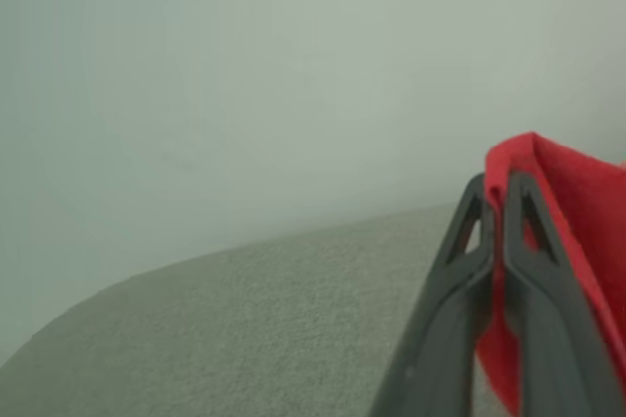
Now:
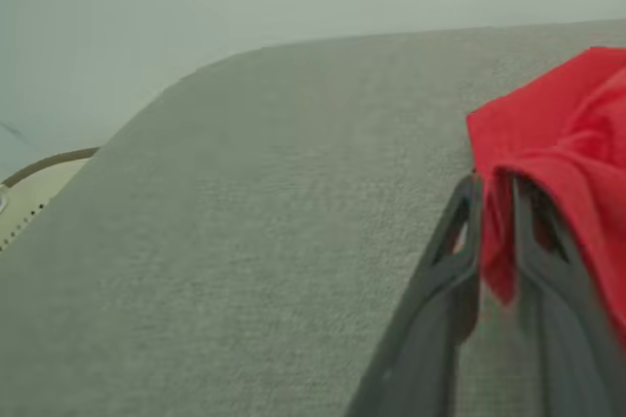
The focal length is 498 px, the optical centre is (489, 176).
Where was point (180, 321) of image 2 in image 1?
out of view
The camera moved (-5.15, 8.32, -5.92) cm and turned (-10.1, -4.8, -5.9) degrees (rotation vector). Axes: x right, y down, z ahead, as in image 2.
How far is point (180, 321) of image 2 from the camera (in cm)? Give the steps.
Same point in image 1: out of view, so can't triangulate
Depth by eye: about 18.7 cm
